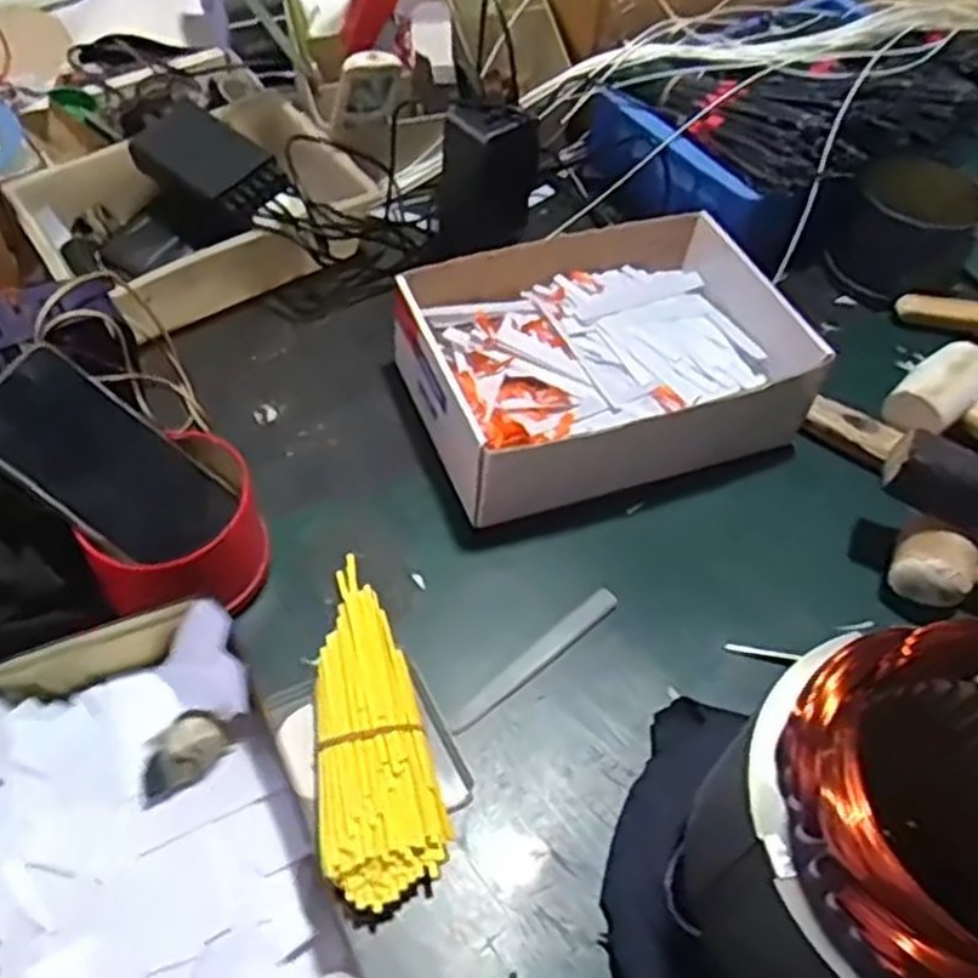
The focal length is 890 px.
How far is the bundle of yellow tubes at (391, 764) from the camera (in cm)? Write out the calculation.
Edge pixels: (346, 557), (429, 890)
Actual size ≈ 18.6 cm
Size in pixels = √((429 − 346)² + (890 − 557)²) = 343 px
Depth = focal length × actual size / size in pixels = 890 × 18.6 / 343 = 48.3 cm
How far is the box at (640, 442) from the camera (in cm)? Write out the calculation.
Edge pixels: (419, 419), (802, 316)
Actual size ≈ 27.3 cm
Size in pixels = √((802 − 419)² + (419 − 316)²) = 397 px
Depth = focal length × actual size / size in pixels = 890 × 27.3 / 397 = 61.2 cm
